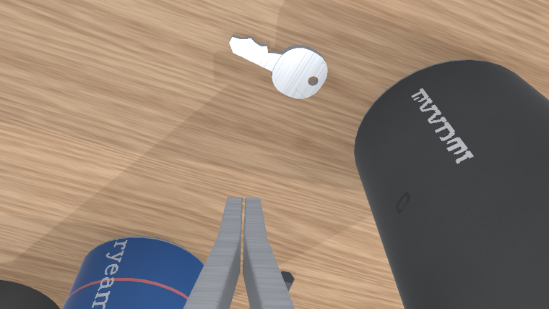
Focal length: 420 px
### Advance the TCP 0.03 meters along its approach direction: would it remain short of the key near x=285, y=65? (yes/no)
Yes.

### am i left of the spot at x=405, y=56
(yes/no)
Yes.

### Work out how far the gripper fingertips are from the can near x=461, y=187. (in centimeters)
Approximately 7.1 centimeters.

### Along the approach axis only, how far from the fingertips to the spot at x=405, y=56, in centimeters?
Approximately 4.4 centimeters.

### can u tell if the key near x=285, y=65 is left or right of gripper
Right.

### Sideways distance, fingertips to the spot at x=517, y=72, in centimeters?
Right by 10.7 centimeters.

